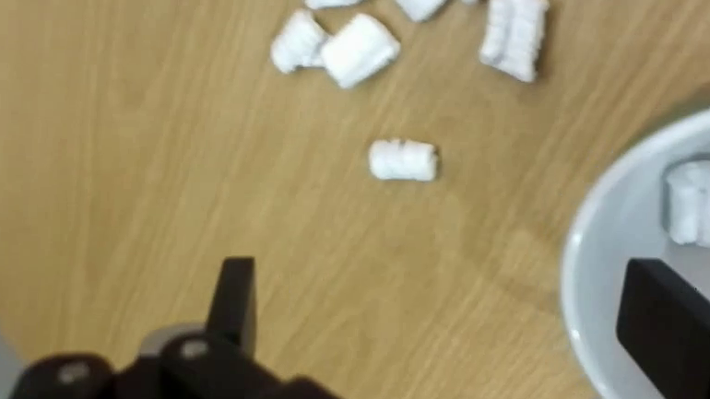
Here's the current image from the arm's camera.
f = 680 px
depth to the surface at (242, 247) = 409 mm
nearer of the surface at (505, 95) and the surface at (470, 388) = the surface at (505, 95)
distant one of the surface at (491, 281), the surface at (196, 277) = the surface at (196, 277)
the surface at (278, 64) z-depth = 332 mm
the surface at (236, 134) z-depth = 376 mm
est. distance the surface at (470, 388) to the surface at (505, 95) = 159 mm
